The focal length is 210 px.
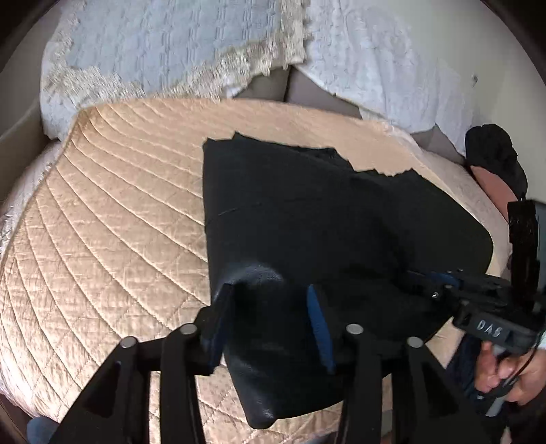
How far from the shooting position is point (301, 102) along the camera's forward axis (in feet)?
1.602

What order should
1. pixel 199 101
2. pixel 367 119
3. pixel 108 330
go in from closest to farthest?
pixel 108 330 < pixel 199 101 < pixel 367 119

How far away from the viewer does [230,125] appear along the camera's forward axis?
342 millimetres

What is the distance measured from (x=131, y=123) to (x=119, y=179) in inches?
7.72

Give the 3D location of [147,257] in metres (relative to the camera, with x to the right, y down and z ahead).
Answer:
(-0.097, 0.019, 0.144)

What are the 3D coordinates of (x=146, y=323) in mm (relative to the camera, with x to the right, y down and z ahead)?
(-82, 60, 112)

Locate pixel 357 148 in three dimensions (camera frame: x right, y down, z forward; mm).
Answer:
(187, -183, 397)

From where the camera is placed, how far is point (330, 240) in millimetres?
140

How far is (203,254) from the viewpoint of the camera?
0.518 ft

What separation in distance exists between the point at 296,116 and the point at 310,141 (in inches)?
4.45

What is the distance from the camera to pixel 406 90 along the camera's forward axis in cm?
47.7

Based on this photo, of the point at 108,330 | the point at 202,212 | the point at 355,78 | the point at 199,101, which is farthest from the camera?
the point at 355,78

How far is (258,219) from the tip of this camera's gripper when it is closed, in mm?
45

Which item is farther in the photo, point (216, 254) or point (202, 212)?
point (202, 212)

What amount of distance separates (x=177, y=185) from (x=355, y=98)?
21.11 inches

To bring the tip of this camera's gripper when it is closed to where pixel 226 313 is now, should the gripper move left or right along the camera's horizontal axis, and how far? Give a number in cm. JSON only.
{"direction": "left", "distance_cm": 2.0}

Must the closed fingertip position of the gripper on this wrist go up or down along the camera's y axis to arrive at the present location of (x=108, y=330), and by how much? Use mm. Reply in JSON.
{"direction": "down", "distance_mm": 32}

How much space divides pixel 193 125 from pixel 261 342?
0.361m

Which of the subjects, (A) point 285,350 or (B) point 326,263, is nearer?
(A) point 285,350

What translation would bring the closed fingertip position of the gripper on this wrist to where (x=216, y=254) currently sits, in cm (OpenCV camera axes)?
(-3.5, -2.1, 0.2)

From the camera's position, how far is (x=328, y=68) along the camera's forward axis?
16.38 inches

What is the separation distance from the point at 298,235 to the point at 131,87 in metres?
0.483

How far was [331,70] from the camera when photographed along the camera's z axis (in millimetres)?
419

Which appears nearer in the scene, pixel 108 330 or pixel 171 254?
pixel 108 330

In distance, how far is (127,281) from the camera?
12.6cm

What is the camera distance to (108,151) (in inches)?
9.39

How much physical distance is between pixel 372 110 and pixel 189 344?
0.673 metres
